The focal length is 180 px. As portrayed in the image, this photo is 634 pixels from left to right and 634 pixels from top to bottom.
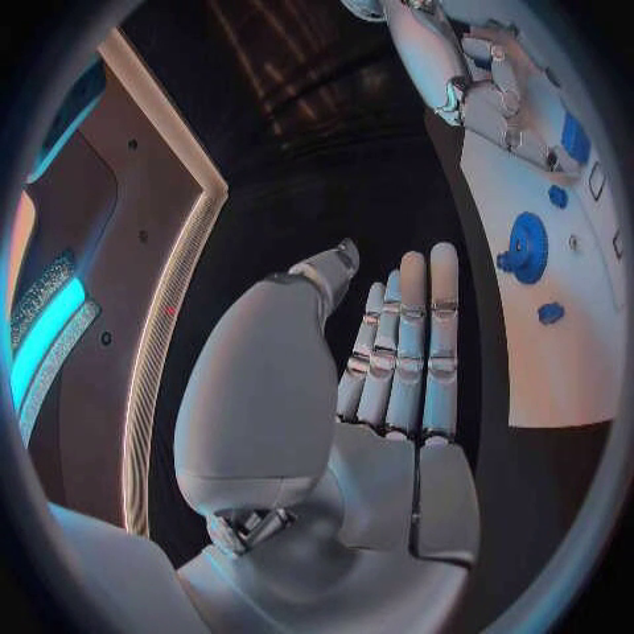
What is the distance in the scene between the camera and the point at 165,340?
1120 millimetres

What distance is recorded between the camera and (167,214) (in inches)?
45.76

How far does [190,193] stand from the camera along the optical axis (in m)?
1.355
